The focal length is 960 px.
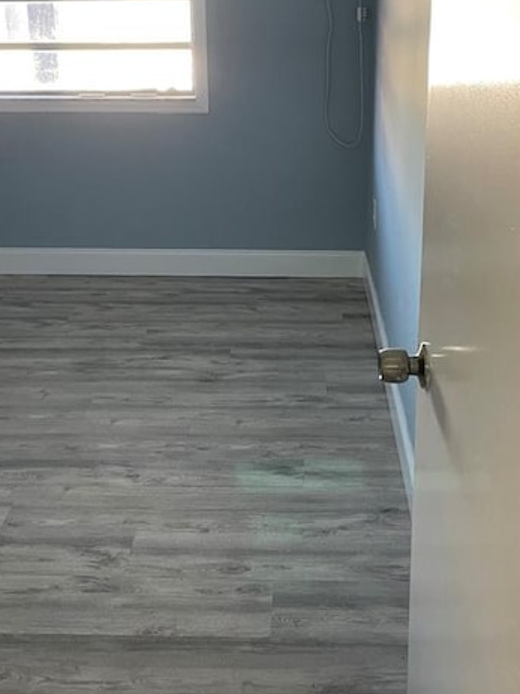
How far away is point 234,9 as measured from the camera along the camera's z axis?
4.38m

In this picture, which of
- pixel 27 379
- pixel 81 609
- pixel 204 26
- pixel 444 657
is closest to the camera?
pixel 444 657

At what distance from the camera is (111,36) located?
4.57 m

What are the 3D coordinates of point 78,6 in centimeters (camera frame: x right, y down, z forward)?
(-88, -166, 453)

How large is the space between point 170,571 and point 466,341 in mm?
1591

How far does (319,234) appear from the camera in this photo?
473 cm

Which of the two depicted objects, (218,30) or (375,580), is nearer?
(375,580)

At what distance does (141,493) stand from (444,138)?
189 cm

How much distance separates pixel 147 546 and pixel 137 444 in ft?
1.97

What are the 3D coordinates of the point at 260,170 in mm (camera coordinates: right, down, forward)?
(0, -869, 4651)

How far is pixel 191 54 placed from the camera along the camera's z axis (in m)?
4.53

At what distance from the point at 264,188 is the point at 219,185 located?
22 cm

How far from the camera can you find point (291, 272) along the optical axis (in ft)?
15.7

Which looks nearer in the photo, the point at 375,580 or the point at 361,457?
the point at 375,580

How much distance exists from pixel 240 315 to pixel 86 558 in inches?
75.3

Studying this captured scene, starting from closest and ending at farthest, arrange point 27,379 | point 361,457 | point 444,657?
1. point 444,657
2. point 361,457
3. point 27,379

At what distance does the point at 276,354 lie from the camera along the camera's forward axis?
3881 mm

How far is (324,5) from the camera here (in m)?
4.32

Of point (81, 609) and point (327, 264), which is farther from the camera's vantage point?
point (327, 264)

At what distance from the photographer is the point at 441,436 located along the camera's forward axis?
1.30m

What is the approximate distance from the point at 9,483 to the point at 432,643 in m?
1.81

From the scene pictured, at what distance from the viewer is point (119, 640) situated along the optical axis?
2.27 m

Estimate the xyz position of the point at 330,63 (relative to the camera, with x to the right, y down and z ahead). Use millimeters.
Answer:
(331, -1329, 4419)
